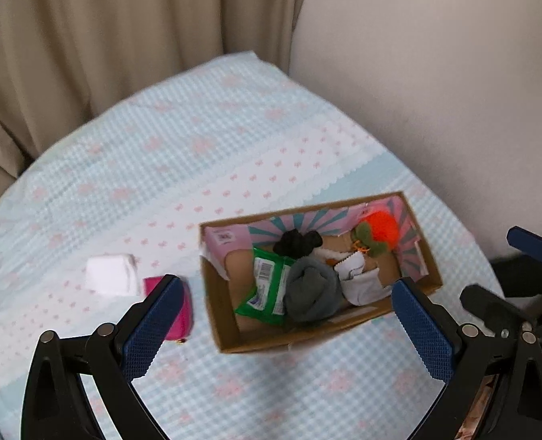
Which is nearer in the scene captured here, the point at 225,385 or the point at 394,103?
the point at 225,385

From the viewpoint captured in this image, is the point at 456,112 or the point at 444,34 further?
the point at 456,112

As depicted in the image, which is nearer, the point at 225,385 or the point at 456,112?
the point at 225,385

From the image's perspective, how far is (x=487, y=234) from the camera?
1.531 feet

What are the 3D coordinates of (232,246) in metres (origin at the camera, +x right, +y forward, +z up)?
(-0.061, 0.390, -0.042)

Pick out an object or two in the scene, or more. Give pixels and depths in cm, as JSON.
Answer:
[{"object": "orange plush", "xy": [381, 229], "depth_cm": 36.8}, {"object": "white cloth", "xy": [359, 283], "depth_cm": 34.7}, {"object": "green wipes pack", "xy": [267, 289], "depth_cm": 35.3}, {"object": "bedspread", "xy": [168, 163], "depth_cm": 49.9}, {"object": "pale wall", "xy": [449, 82], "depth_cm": 39.3}, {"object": "grey rolled sock", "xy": [311, 291], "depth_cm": 32.2}]

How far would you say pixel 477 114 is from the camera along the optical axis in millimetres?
369

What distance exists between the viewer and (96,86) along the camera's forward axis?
50.4 centimetres

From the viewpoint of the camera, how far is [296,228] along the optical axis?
37.5 centimetres

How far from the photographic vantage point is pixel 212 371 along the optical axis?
1.080 ft

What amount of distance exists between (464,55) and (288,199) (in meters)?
0.505

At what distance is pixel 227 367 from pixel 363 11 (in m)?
0.857

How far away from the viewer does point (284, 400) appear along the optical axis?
0.309 metres

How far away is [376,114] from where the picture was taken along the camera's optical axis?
2.107 ft

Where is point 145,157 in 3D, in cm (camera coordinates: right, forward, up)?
(-28.7, 50.2, 13.8)

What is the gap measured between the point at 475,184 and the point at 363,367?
0.499 metres

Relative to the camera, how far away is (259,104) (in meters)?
0.578

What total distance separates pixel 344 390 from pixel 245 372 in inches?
6.22
